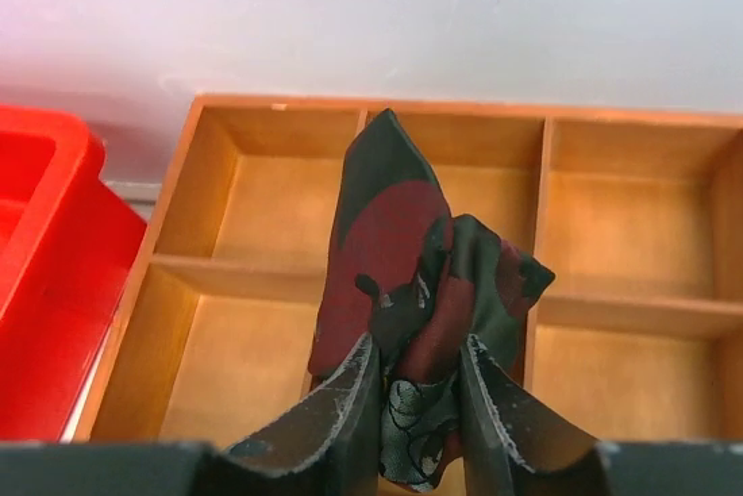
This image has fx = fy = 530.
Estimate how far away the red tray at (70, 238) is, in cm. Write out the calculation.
Actual size: about 13.6 cm
Edge pixels: (72, 116), (72, 410)
Apparent size = 410 - 116 = 294 px
Distance = focal length * actual size / apparent size = 530 * 13.6 / 294 = 24.5 cm
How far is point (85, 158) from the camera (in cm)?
21.8
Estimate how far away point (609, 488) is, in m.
0.036
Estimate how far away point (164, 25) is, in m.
0.219
